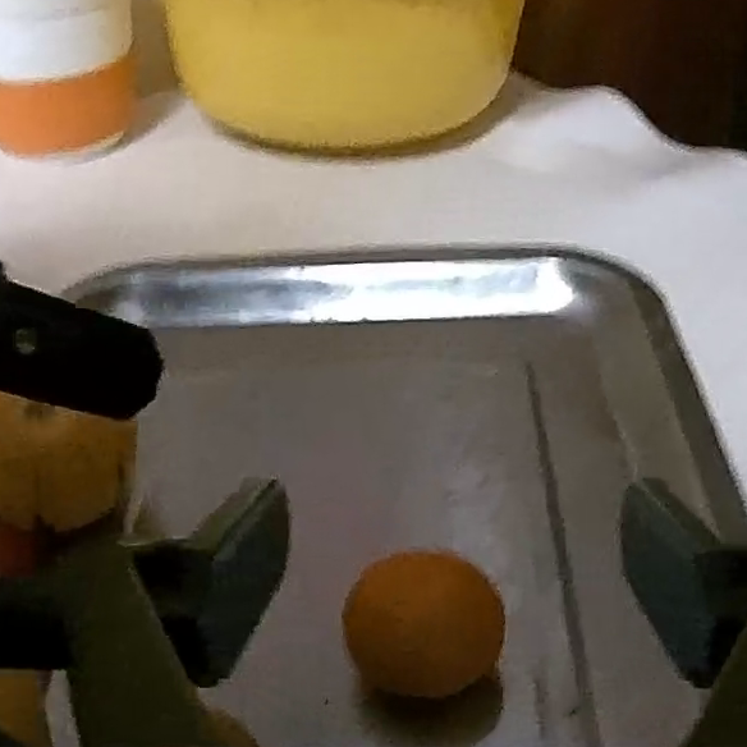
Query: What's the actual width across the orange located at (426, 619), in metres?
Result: 0.033 metres
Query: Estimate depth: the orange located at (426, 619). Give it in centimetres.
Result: 17.9 centimetres
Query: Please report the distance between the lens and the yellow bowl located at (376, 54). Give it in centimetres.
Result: 40.3 centimetres
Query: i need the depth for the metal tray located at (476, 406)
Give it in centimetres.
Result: 27.8 centimetres
